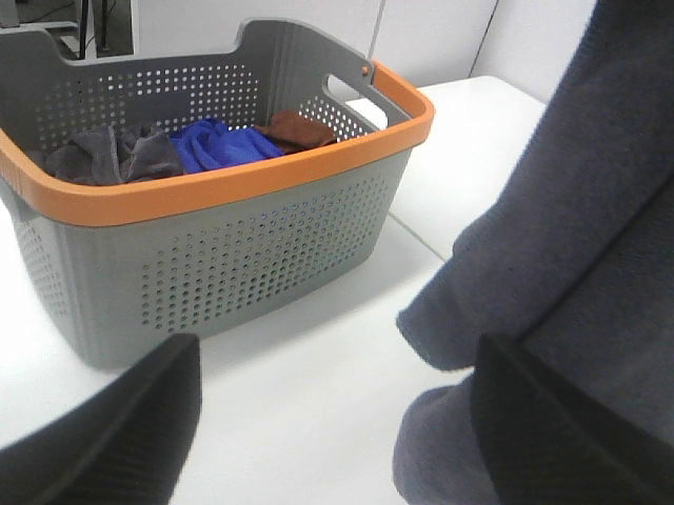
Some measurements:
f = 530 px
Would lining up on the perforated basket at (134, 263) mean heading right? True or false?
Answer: false
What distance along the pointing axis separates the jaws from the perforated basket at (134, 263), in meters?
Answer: 0.238
